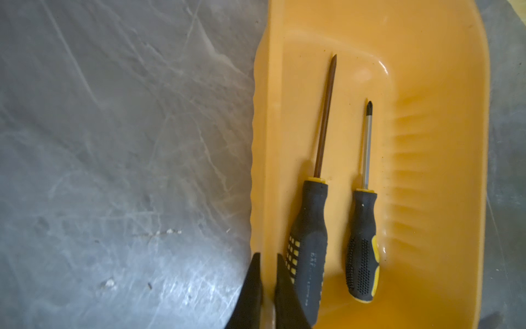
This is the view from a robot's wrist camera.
Q1. How far should the end effector advance along its axis to be level with the screwdriver @ (307, 239) (mm)?
A1. 32 millimetres

Q2. right of the claw: the screwdriver @ (307, 239)?
A2. Yes

